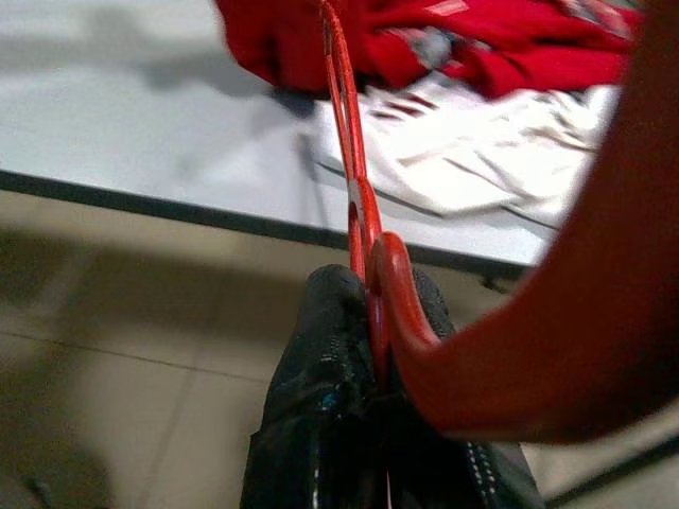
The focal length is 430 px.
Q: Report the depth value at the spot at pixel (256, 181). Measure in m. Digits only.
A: 0.267
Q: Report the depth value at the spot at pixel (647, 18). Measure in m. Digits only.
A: 0.037
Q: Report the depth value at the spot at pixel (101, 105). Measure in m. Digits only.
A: 0.296
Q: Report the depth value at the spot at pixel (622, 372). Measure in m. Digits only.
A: 0.036
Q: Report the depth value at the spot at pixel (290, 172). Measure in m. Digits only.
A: 0.278
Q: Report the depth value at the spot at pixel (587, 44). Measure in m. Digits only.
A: 0.383
